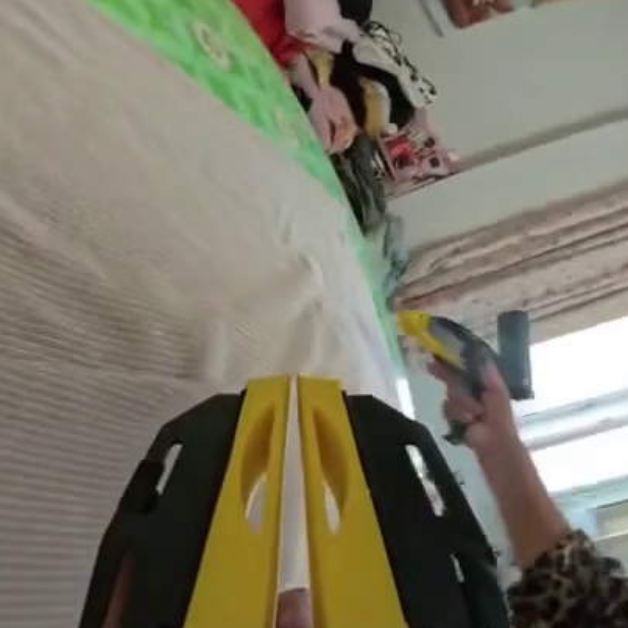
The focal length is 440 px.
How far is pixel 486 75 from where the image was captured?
1.89 m

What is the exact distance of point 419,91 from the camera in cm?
163.9

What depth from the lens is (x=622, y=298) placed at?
1899 mm

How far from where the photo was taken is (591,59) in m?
1.72

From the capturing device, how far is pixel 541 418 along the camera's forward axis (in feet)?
8.27

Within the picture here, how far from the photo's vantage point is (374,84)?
1.58 meters

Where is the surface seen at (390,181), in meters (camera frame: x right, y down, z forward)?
(0.374, -0.651, 2.102)

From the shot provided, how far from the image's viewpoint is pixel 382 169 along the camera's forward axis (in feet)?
6.83

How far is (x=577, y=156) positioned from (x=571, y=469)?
1973 millimetres

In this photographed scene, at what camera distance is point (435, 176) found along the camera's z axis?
206.6 cm

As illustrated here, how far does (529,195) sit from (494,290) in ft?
1.64

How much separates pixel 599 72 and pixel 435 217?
1142 mm

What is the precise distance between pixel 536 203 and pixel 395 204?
693mm

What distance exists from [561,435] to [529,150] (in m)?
1.74

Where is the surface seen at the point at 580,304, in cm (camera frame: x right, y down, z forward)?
(132.0, -8.6, 196.7)

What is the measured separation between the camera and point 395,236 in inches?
81.26

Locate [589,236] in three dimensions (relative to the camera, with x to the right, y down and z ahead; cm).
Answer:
(126.1, -39.5, 179.8)
